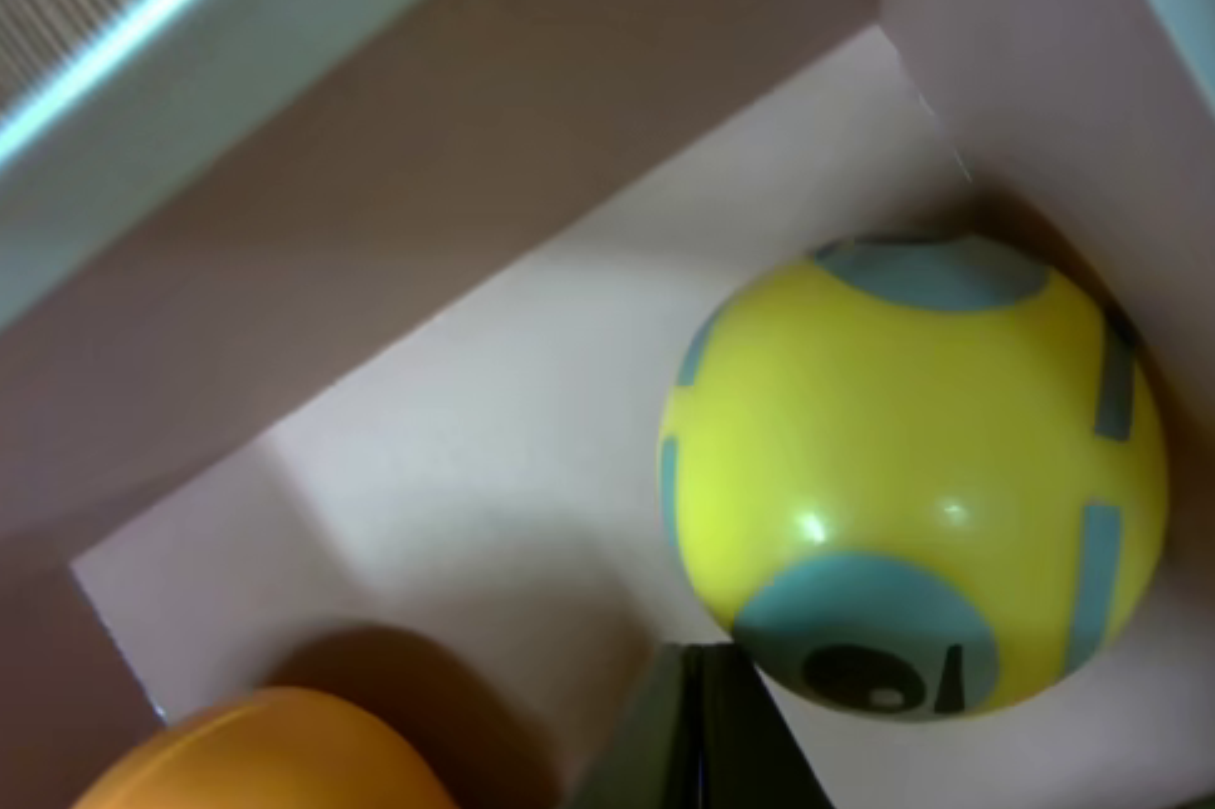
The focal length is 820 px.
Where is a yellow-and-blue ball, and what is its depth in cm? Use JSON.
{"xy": [913, 459], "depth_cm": 7.6}
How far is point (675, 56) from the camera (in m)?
0.090
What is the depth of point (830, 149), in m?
0.126
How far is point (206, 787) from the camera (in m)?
0.110
